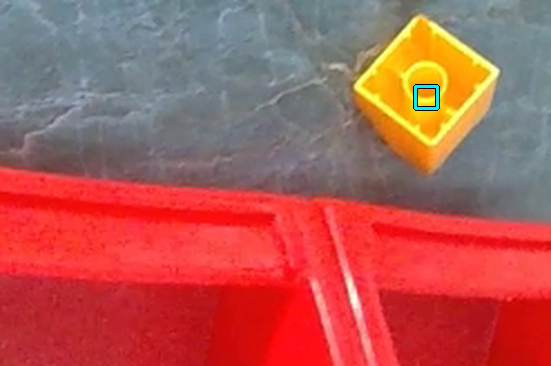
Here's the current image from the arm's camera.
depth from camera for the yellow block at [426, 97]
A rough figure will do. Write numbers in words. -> Eleven inches.
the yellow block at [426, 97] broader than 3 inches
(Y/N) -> N.
